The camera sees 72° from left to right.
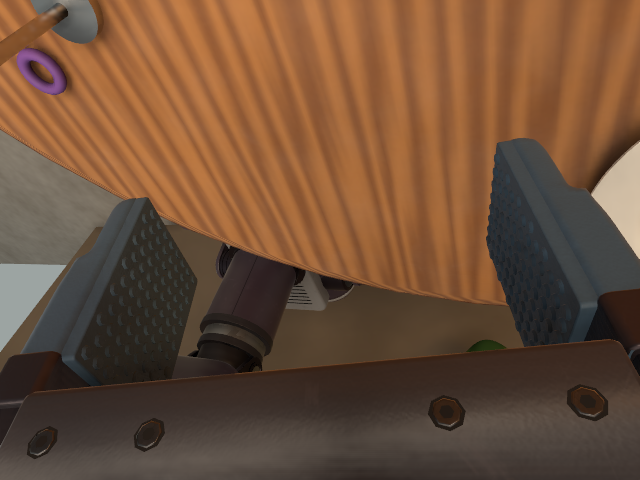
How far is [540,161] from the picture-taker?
10.2 centimetres

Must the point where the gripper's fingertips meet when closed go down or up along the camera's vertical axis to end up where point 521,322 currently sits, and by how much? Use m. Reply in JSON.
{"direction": "down", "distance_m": 0.026}

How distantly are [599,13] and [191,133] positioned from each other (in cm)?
31.1

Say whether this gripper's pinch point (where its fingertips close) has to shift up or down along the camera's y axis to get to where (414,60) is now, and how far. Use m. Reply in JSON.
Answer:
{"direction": "up", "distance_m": 0.113}

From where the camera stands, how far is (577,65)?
0.877 ft

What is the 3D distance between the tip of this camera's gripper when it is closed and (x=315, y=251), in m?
0.353

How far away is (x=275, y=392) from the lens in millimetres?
66

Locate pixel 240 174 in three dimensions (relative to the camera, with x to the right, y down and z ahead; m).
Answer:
(-0.076, -0.063, 0.420)

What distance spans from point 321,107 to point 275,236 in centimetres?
18.1

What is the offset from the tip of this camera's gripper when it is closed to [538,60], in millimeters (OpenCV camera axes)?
(133, -105, 140)

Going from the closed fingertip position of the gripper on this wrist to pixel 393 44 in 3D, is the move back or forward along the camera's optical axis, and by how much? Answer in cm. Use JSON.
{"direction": "forward", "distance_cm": 15.5}

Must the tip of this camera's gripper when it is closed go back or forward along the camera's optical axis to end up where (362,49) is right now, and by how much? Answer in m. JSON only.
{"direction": "forward", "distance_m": 0.163}

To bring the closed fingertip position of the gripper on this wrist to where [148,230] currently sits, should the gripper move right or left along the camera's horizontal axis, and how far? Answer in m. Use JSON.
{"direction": "left", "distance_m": 0.049}

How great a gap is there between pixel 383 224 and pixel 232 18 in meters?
0.219

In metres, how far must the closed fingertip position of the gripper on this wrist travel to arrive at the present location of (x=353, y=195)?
0.274

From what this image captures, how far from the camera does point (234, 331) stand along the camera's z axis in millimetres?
892

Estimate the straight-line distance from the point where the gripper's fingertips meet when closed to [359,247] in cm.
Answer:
32.9

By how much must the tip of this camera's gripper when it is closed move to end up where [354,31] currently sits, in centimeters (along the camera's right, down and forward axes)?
(2.1, -13.0, 15.5)

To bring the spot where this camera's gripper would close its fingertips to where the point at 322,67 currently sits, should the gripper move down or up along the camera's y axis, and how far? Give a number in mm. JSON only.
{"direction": "up", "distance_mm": 117}

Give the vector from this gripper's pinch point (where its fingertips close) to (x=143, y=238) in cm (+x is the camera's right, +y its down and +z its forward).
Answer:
(-4.9, 0.5, -1.2)
